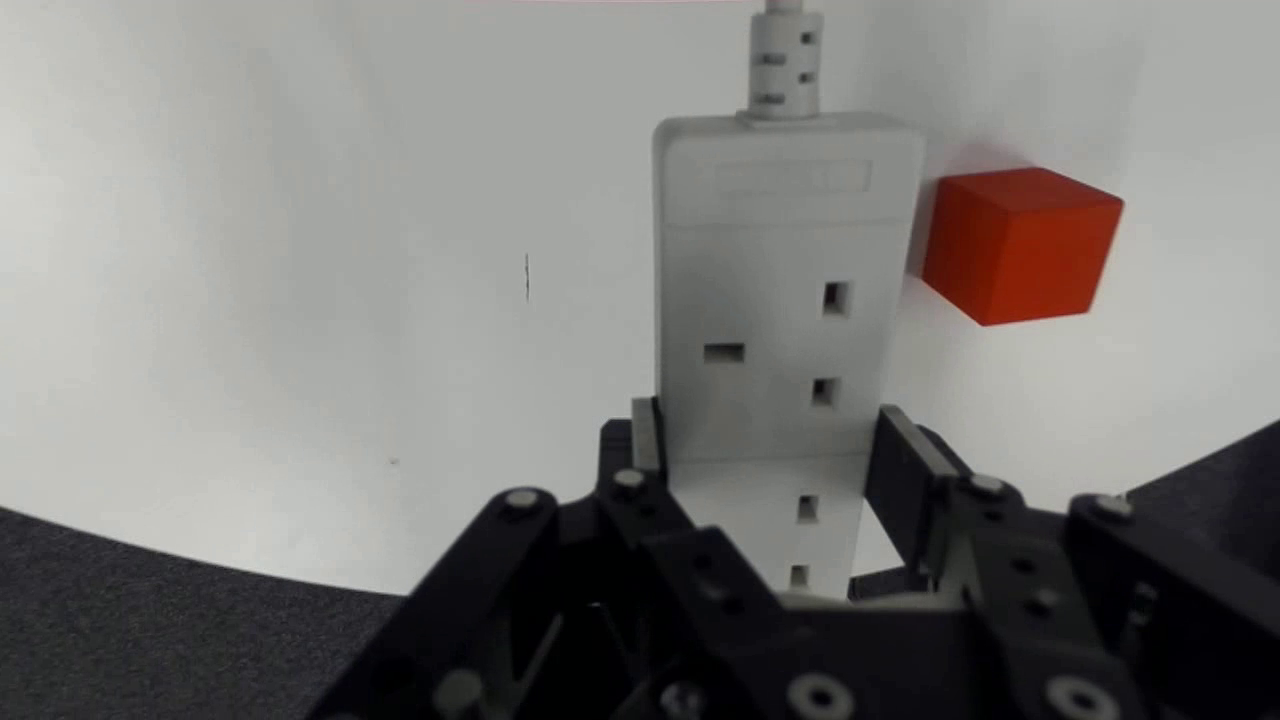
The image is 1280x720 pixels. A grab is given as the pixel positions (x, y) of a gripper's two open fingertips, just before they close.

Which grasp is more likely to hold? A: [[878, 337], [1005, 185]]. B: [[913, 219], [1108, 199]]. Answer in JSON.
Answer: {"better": "B", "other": "finger_hits_object"}

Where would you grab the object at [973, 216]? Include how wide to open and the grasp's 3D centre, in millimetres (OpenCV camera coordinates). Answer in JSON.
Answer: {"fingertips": [[928, 304], [1066, 150]], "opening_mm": 80, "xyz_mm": [157, -55, 294]}

